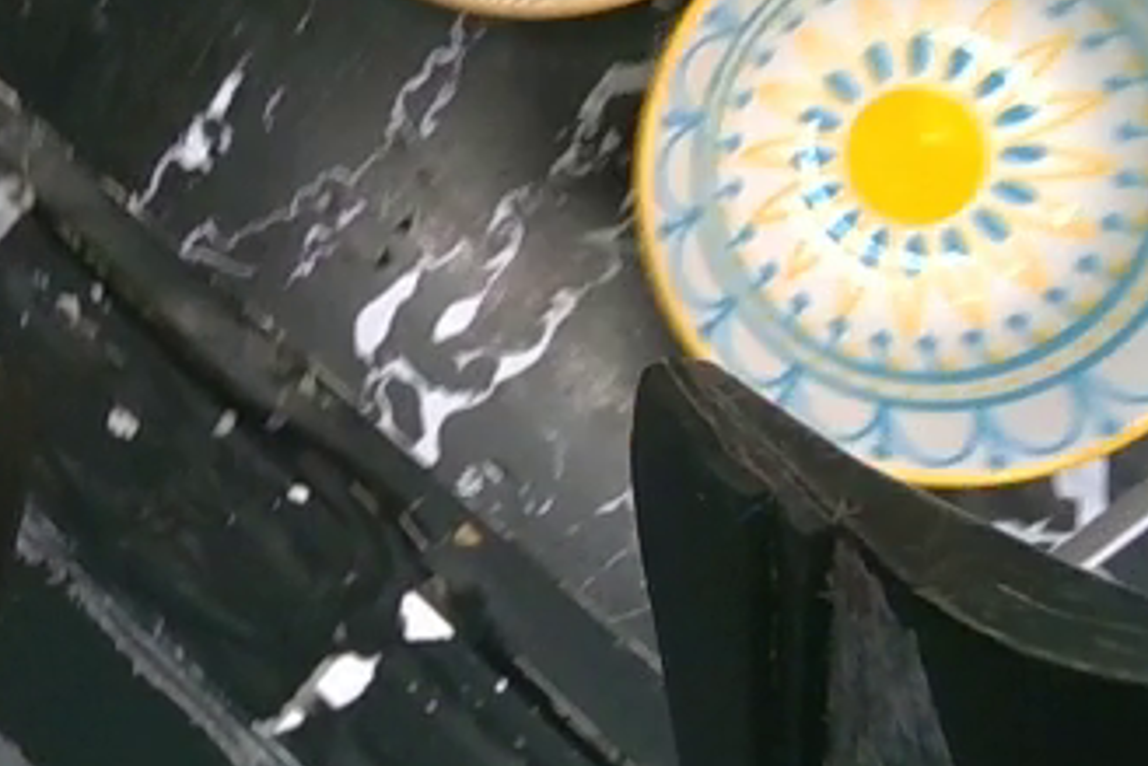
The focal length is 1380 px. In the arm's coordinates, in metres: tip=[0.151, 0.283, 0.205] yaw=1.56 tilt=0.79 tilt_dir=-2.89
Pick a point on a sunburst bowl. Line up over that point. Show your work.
Sunburst bowl: pixel (974, 155)
Going straight down, the gripper lands at: (545, 209)
Error right in the image ≈ 0.096 m
Error up in the image ≈ 0.015 m
Image right, in the arm's axes = (cos(yaw), sin(yaw)) = (cos(1.56), sin(1.56)) = (0.011, 1.000)
Image up, in the arm's axes = (-sin(yaw), cos(yaw)) = (-1.000, 0.011)
Move = error right * image right + error up * image up = 0.096 * (0.011, 1.000) + 0.015 * (-1.000, 0.011) = (-0.014, 0.096) m
Goal = tip + move = (0.151, 0.283) + (-0.014, 0.096) = (0.137, 0.379) m
Distance to move = sqrt((-0.014)^2 + 0.096^2) = 0.097 m
Lined up before the move (within 0.02 m)? 0.097 >= 0.02, so no
